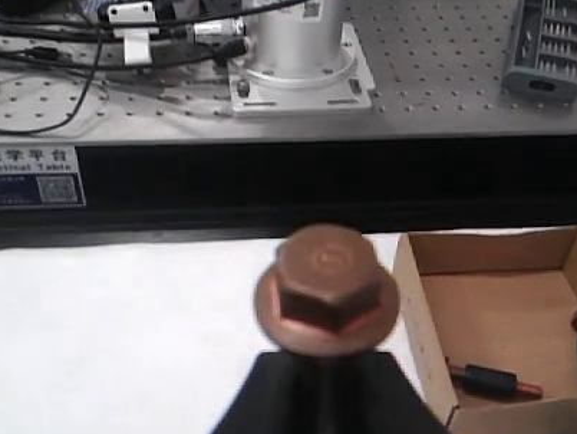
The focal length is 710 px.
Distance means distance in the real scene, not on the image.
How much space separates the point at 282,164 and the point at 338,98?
7.9 centimetres

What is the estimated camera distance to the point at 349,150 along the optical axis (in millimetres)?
612

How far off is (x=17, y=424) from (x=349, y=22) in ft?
1.636

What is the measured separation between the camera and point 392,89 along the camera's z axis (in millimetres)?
657

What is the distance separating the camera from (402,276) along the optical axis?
0.524 metres

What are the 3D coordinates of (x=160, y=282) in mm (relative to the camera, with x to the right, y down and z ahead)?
(-99, 50, 551)

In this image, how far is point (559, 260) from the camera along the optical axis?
1.847ft

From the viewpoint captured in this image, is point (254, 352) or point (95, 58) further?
point (95, 58)

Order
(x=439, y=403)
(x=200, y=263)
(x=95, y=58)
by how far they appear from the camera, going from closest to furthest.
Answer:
1. (x=439, y=403)
2. (x=200, y=263)
3. (x=95, y=58)

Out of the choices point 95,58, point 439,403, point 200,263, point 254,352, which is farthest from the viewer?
point 95,58

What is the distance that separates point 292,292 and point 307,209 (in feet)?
1.796

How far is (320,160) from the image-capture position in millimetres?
617

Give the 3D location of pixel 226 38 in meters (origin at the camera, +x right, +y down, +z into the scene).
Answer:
(-0.056, -0.160, 0.637)

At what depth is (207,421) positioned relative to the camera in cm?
46.6

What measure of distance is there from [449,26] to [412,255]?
34.4 centimetres

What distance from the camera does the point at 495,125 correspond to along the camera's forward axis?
0.624 metres

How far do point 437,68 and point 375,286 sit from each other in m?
0.628

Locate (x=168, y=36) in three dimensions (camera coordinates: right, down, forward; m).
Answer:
(-0.108, -0.164, 0.648)

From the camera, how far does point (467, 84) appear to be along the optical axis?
670 millimetres

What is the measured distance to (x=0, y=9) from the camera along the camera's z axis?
70.0 centimetres

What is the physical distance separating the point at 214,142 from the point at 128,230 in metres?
0.107

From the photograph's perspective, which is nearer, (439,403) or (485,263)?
(439,403)
